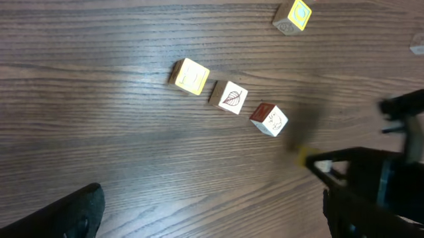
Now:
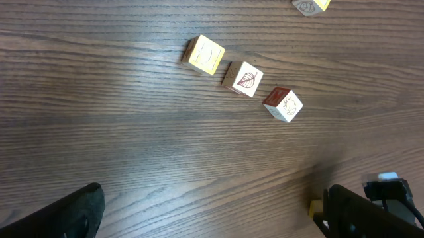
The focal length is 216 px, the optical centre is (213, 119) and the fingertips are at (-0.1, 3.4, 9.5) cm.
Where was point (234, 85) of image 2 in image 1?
[220, 104]
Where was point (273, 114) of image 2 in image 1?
[260, 128]
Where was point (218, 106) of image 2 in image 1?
[207, 124]
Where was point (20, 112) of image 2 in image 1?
[8, 139]
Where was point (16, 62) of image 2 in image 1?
[5, 90]
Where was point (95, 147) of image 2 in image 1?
[85, 169]
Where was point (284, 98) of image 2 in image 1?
[269, 114]
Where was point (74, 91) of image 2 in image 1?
[63, 116]
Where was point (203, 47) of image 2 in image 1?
[188, 70]
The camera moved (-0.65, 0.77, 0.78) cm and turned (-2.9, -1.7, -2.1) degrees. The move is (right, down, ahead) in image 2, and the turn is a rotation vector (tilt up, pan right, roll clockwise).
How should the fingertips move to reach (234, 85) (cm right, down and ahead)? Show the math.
Match in image 1: (220, 104)
Lens distortion: small
Corrected for the turn = (220, 104) rotated by (2.9, 1.7, 2.1) degrees = (227, 93)
Disparity in y = 93 - 85 = 8 px, too small to triangulate
Estimated depth ≈ 23.0 cm
Right of the camera = (x - centre x) × depth / focal length = (234 - 213) × 23.0 / 216 = 2.2 cm
Down from the camera = (y - centre y) × depth / focal length = (85 - 119) × 23.0 / 216 = -3.6 cm
Offset = (right, down, depth) - fingertips = (2.2, -3.6, 23.0) - (-0.1, 3.4, 9.5) = (2.3, -7.0, 13.5) cm
Would closing now pinch that exact spot? no
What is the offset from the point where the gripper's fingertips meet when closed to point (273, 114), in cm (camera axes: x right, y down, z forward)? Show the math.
Match in image 1: (260, 128)
Lens distortion: small
Corrected for the turn = (260, 128) rotated by (2.9, 1.7, 2.1) degrees = (267, 119)
Disparity in x = 267 - 273 = -6 px, too small to triangulate
Estimated depth ≈ 28.5 cm
Right of the camera ≈ 8.1 cm
Down from the camera ≈ -0.7 cm
Offset = (right, down, depth) - fingertips = (8.1, -0.7, 28.5) - (-0.1, 3.4, 9.5) = (8.2, -4.1, 19.0) cm
Would closing now pinch that exact spot? no
